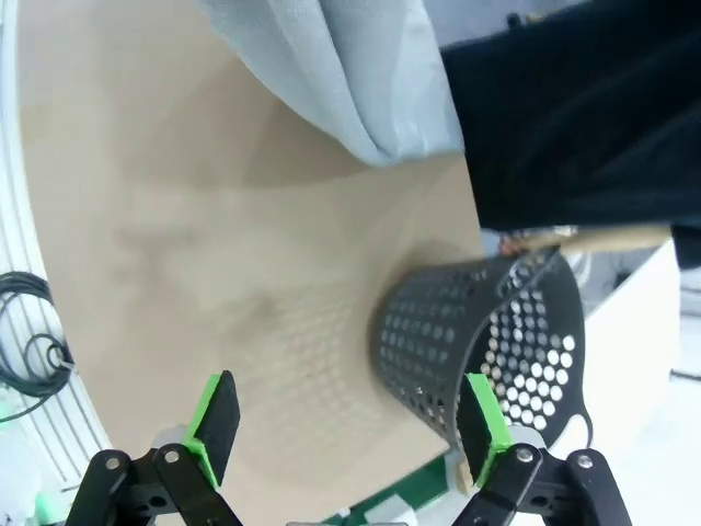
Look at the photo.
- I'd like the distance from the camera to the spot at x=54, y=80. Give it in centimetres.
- 31 centimeters
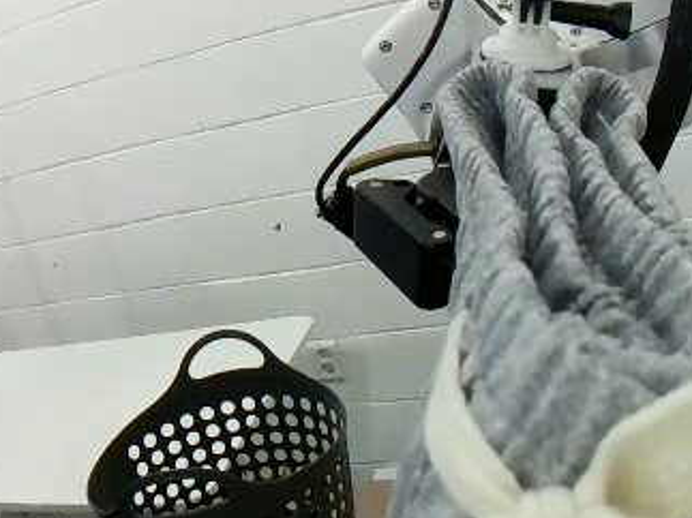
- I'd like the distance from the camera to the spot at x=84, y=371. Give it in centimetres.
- 144 centimeters
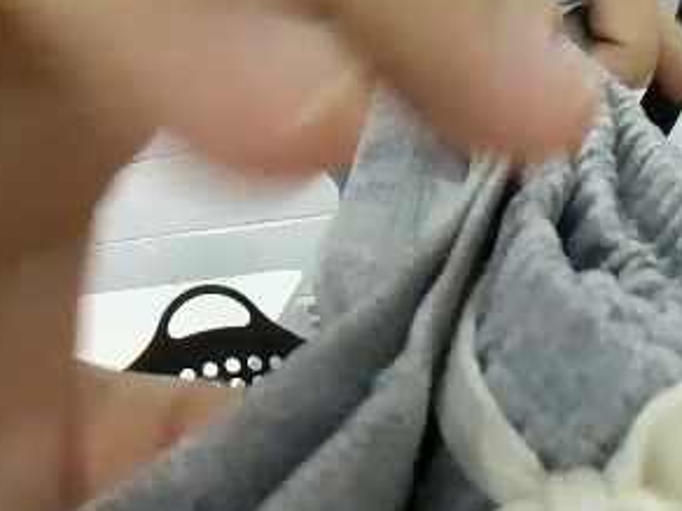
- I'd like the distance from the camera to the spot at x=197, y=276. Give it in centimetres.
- 203 centimeters
